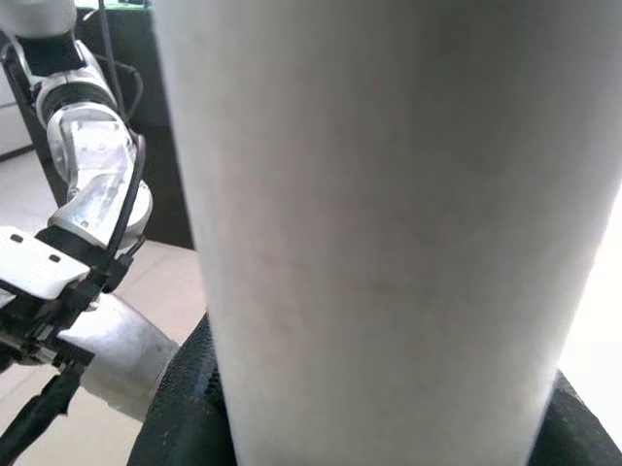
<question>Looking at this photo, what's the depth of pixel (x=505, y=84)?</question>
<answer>Roughly 4.5 cm.</answer>
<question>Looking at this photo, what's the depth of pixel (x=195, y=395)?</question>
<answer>Roughly 6.5 cm.</answer>
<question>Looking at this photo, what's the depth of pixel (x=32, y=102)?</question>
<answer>Roughly 34.2 cm.</answer>
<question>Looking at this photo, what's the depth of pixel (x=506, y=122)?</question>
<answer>Roughly 4.6 cm.</answer>
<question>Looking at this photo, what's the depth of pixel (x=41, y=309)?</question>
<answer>Roughly 23.2 cm.</answer>
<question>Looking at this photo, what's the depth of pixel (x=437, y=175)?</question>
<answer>Roughly 4.6 cm.</answer>
